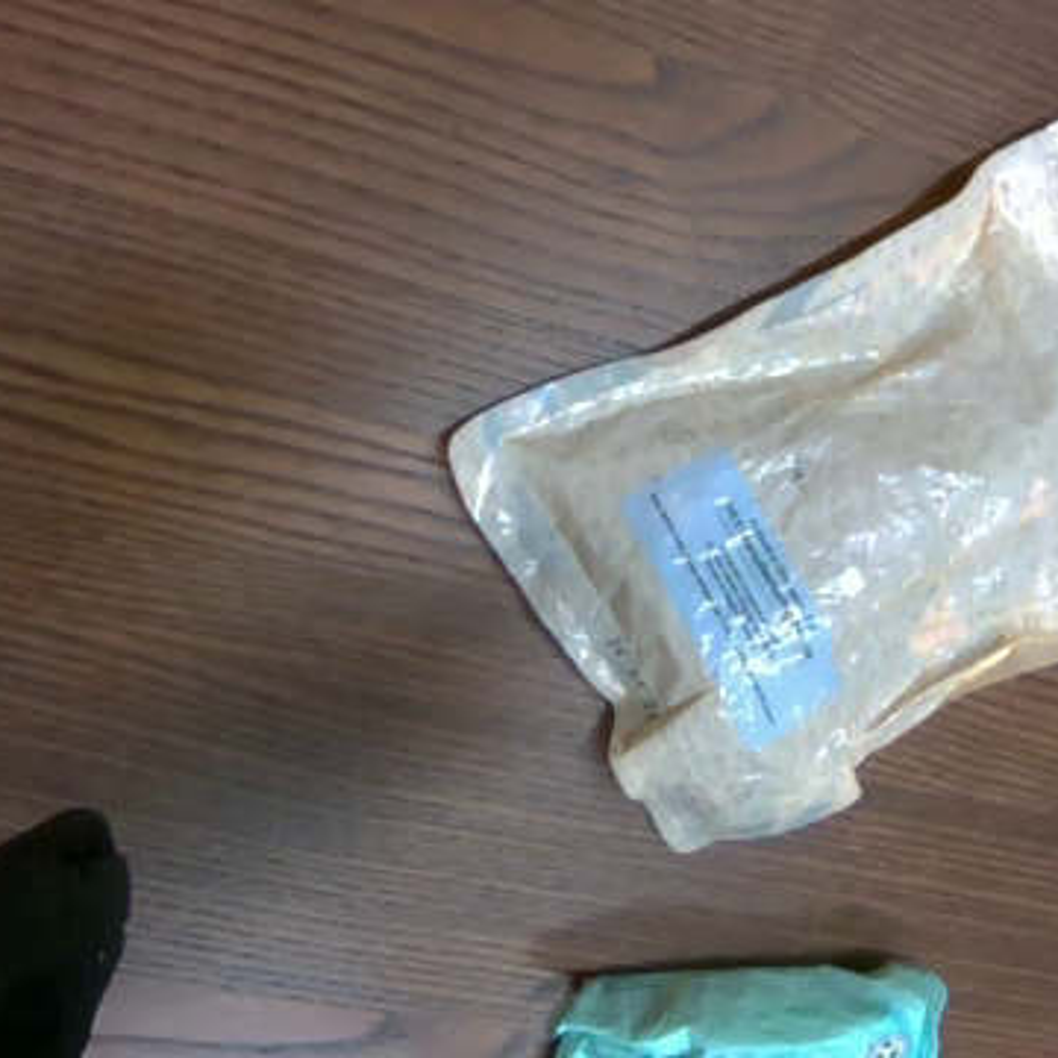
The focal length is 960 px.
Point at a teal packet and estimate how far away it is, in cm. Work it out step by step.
Pixel: (815, 1012)
Edge pixels: (568, 1010), (941, 1010)
Apparent size = 941 - 568 = 373 px
True size ≈ 11.3 cm
Distance = focal length × true size / apparent size = 960 × 11.3 / 373 = 29.1 cm
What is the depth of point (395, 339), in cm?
26.1
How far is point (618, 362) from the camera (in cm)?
27.0
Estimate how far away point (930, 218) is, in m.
0.28
